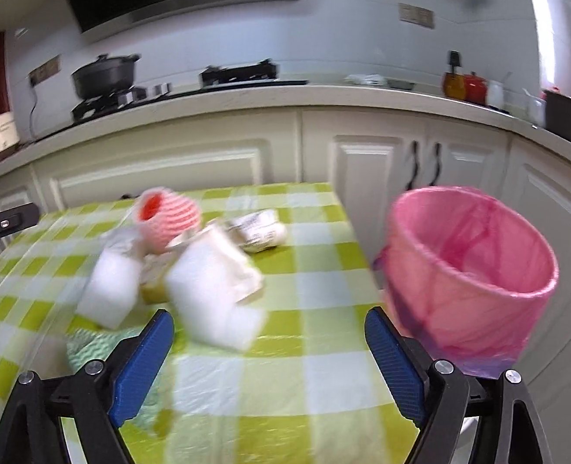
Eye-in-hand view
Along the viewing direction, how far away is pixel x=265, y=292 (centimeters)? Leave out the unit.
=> 29.5
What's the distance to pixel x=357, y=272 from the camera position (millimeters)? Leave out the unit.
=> 317
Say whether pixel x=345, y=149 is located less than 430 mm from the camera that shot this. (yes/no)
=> No.
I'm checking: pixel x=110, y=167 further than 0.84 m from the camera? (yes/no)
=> No.
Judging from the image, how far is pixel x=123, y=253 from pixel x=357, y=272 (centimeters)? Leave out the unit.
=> 29.4
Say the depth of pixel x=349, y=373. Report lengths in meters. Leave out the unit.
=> 0.205
